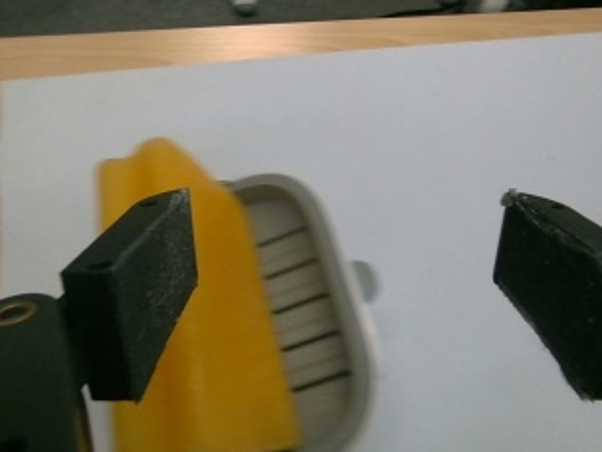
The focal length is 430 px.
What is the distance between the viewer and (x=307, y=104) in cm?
30.0

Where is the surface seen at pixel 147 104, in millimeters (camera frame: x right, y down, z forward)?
(-96, -77, 274)

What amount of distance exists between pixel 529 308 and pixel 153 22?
128.3cm

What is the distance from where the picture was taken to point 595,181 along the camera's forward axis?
1.015 ft

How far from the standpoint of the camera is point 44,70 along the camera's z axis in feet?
0.961

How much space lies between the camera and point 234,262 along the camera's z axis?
175 millimetres

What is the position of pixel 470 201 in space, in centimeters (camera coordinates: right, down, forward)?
(11.3, -1.6, 28.1)

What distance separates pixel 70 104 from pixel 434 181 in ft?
0.769

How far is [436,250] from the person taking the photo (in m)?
0.257

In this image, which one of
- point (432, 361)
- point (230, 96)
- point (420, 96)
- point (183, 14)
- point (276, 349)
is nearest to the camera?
point (276, 349)

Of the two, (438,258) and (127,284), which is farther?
(438,258)

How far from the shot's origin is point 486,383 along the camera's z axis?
0.221m

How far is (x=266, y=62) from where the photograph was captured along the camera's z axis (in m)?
0.313

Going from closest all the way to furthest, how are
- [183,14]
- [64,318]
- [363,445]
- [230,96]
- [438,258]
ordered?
[64,318], [363,445], [438,258], [230,96], [183,14]

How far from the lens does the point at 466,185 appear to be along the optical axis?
0.942 ft

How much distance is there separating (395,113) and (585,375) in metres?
0.260

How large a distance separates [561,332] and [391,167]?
8.37 inches

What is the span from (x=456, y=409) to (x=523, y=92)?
0.270 meters

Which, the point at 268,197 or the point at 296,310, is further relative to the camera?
the point at 268,197

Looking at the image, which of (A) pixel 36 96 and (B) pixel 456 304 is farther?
(A) pixel 36 96

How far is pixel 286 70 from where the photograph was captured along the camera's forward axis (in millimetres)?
312

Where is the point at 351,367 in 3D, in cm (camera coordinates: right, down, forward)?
(2.0, 5.7, 17.1)

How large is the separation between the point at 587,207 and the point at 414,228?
0.137 metres
